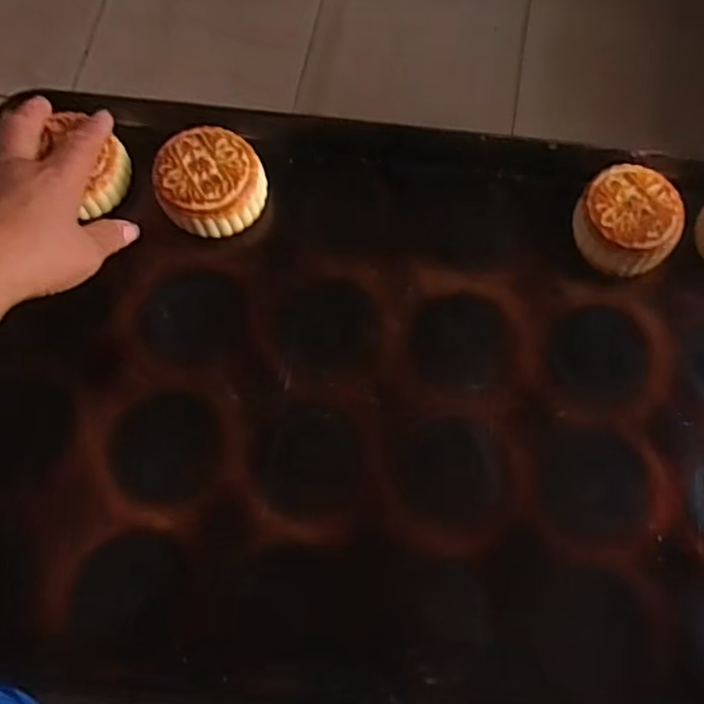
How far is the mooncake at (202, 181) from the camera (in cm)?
42.8
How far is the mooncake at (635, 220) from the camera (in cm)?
43.2
